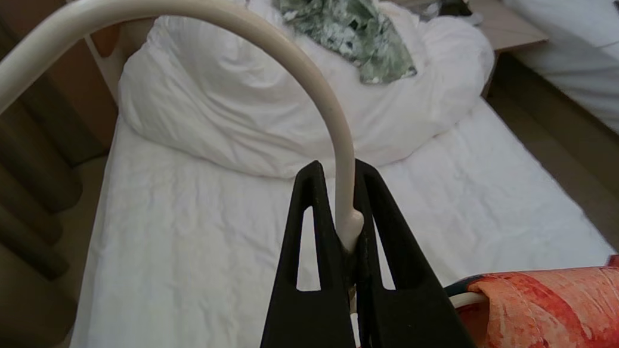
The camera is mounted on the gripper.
Point (582, 70) has a depth from the camera of 153.1 cm.
Comparing how far point (211, 157) and point (204, 311) are from the camera, the farther is point (211, 157).
Relative to the camera, point (105, 245) sits at a depth of 94.3 cm.
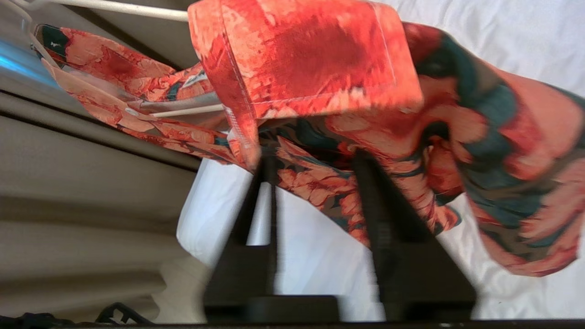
The white-sheeted bed located at (320, 265) has a depth from the camera of 74.3 cm.
Comparing how far point (67, 178) and point (160, 274) are from the camera, the farther is point (160, 274).
Relative to the camera, point (308, 289) sits at a depth of 74.2 cm.
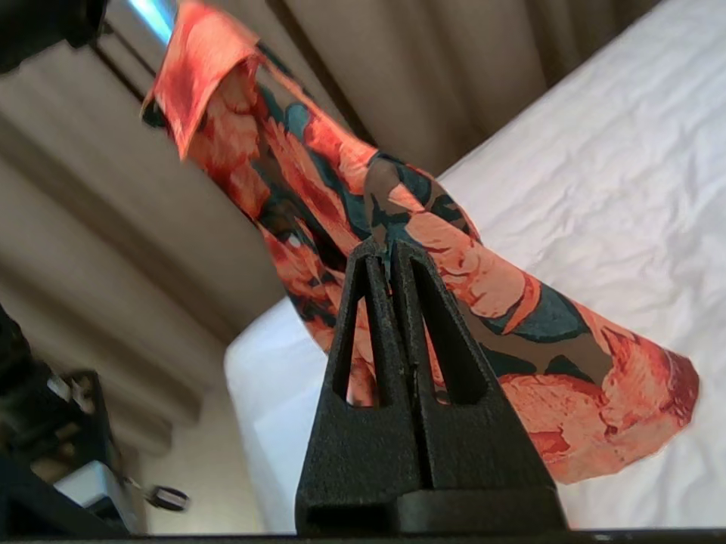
Point (100, 237) has a depth from the camera of 130.6 cm.
Comparing how far point (589, 515) and point (172, 234) are from the camera, the farther is point (172, 234).
Relative to the camera, point (410, 69) sits at a depth of 135.6 cm.
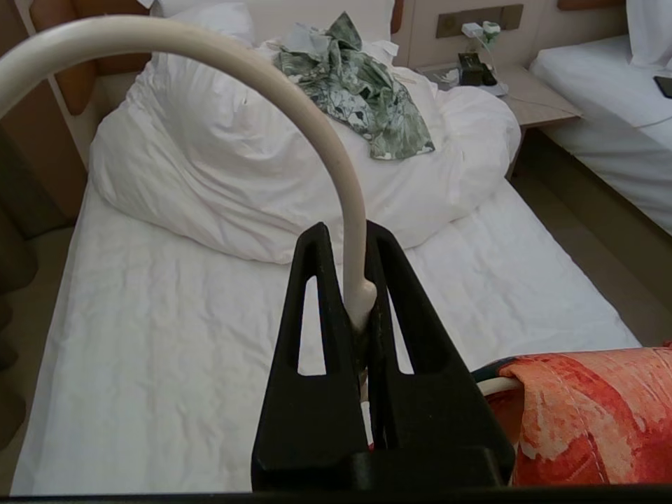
The green leafy-print garment located at (360, 91) has a depth from the camera of 97.0 cm.
Comparing how far point (163, 238) and point (556, 215) are from the camera, the farther is point (556, 215).
Relative to the camera, the bunched white duvet located at (249, 175) sits at a depth of 99.0 cm.
